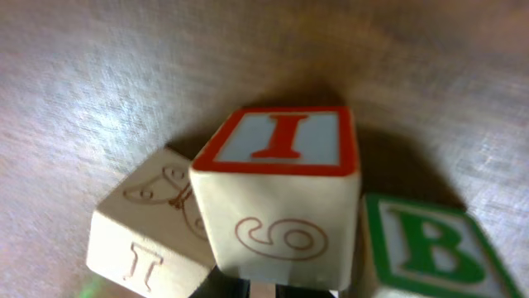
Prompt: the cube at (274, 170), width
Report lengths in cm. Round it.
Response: The width of the cube at (274, 170) is 3 centimetres.

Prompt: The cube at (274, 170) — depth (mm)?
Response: Seen from the camera, the cube at (274, 170) lies at a depth of 45 millimetres.

